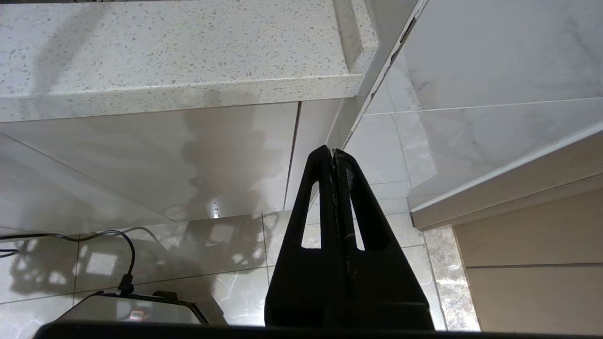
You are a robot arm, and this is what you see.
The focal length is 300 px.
Work out how far the spot at (492, 260) is from the camera's viewpoint. Answer in millimeters. Answer: about 861mm
How far does the camera sit from the spot at (125, 32) in millimeters? Answer: about 274mm
I need the actual distance from the spot at (492, 260) to the spot at (212, 61), not the on-screen one. Answer in millimeters. Answer: about 927mm
Distance of the spot at (87, 82) from the lens in millimeters? Answer: about 255mm
Depth to the spot at (581, 37), please. Answer in millimeters. Answer: about 243mm
Camera-to-spot at (212, 61) range in millimeters? Answer: about 270mm
What's the distance to the spot at (294, 62) from the camera position in millimeters? Answer: about 275mm
